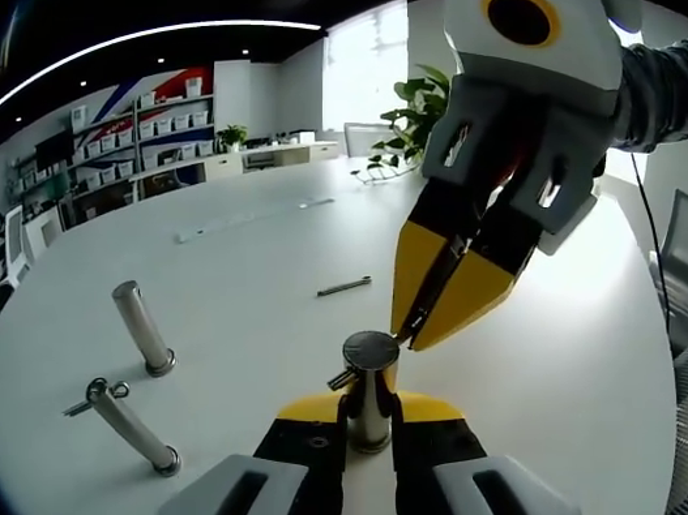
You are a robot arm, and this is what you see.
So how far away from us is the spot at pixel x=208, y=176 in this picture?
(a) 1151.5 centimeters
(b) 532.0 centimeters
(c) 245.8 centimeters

(c) 245.8 centimeters

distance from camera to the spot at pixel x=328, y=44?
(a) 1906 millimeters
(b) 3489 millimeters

(b) 3489 millimeters

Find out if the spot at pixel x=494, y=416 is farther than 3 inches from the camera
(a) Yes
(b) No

(a) Yes

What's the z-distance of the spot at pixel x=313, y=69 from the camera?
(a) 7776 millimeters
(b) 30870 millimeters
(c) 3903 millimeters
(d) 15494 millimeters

(c) 3903 millimeters

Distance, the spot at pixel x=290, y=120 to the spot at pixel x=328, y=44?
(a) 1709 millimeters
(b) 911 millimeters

(a) 1709 millimeters

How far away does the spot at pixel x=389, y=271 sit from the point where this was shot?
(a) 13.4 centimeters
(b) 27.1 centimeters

(b) 27.1 centimeters

